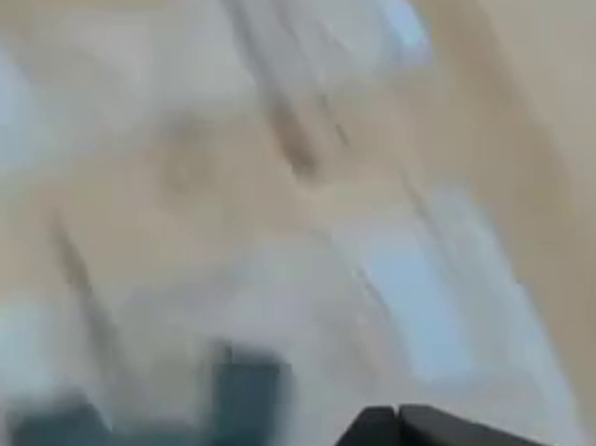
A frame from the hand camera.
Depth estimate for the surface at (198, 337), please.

~221 mm

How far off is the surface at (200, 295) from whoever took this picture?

~226 mm

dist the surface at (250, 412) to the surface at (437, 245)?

~78 mm

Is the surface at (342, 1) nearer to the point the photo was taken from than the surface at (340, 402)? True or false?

False

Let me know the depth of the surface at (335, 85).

~263 mm

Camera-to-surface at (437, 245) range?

~247 mm

